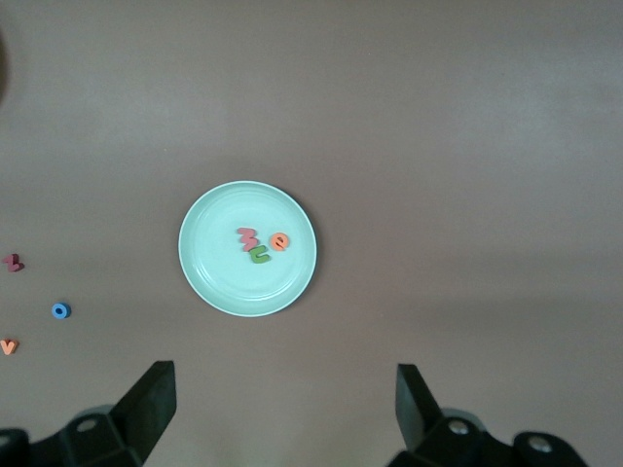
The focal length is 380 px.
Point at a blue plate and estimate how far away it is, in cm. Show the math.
Position in the image: (238, 286)
Edge pixels: (178, 248), (315, 248)
Size in the image = 315 - 178 = 137 px
True size: about 19.9 cm
Depth = focal length * true size / size in the image = 380 * 19.9 / 137 = 55.2 cm
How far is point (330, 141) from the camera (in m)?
0.530
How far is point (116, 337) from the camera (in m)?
0.601
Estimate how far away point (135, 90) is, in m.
0.532
